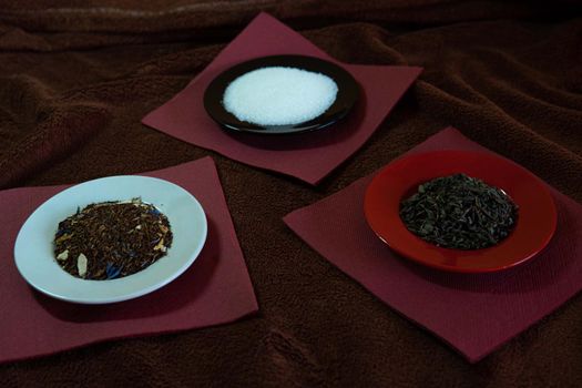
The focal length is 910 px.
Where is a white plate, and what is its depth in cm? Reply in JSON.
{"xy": [103, 191], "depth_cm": 64.2}
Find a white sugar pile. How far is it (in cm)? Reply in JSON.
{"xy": [279, 95], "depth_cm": 72.8}
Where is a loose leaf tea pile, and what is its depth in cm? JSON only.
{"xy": [112, 240], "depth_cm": 59.6}
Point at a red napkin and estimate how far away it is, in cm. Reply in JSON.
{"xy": [296, 146], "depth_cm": 70.3}
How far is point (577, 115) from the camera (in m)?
0.708
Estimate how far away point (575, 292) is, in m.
0.573
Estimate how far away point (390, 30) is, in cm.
88.3
